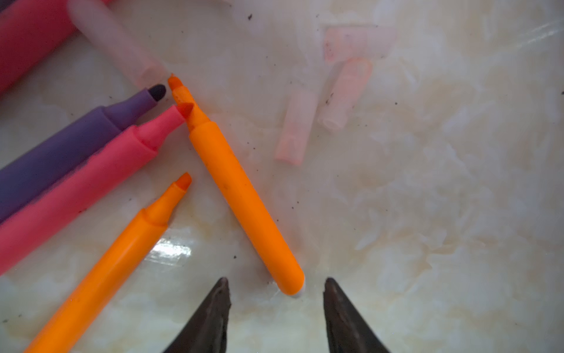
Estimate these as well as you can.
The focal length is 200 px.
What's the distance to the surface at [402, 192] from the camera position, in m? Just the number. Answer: 0.130
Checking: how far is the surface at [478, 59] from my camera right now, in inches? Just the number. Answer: 5.2
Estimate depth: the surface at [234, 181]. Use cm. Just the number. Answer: 9.8
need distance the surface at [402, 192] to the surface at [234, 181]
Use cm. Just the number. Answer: 10.9
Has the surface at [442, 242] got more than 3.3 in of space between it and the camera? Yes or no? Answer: yes
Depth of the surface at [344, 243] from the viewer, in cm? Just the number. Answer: 12.5
